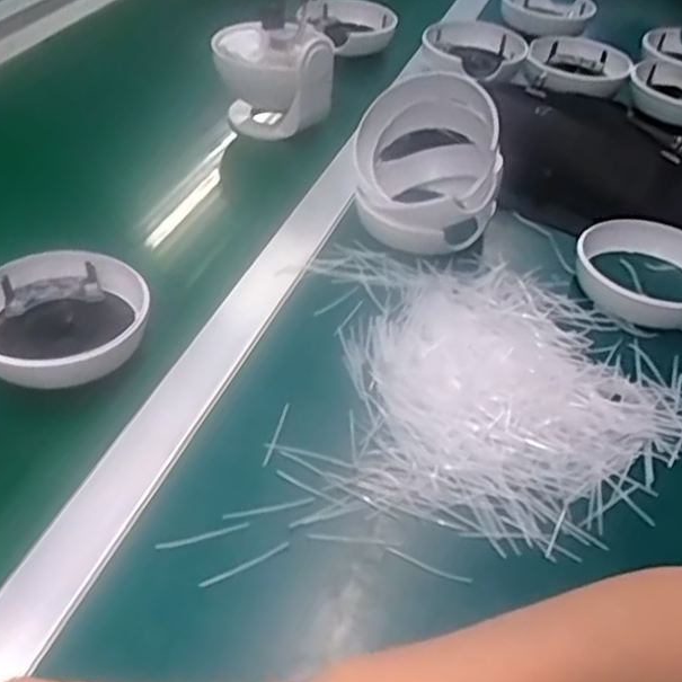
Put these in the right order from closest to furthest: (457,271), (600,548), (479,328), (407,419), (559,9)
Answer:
(600,548)
(407,419)
(479,328)
(457,271)
(559,9)

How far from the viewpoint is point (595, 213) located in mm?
685

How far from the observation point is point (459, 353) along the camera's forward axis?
52.7 centimetres

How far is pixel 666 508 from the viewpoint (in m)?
0.460

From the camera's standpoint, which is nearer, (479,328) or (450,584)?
(450,584)

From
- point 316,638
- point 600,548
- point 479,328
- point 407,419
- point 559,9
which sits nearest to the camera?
point 316,638

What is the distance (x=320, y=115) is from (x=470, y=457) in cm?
41.3

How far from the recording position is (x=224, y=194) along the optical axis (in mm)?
845

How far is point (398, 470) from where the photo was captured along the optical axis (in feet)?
1.511

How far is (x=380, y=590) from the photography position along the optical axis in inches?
15.81

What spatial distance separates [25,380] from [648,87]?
707 millimetres

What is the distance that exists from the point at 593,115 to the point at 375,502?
454 millimetres

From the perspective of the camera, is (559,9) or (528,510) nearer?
(528,510)

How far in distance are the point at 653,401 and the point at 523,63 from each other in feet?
1.560

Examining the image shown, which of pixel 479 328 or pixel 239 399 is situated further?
pixel 479 328

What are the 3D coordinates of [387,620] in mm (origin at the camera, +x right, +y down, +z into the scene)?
(24, 145, 388)

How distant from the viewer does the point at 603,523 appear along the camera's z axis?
0.449m

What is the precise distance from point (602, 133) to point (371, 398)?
36.6cm

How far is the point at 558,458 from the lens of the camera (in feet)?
1.555

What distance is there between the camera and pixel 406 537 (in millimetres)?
428

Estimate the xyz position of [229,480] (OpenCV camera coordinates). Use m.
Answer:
(-0.066, 0.083, 0.444)

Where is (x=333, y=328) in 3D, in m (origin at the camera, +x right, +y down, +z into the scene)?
(-0.006, -0.009, 0.552)

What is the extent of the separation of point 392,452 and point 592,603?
182 millimetres
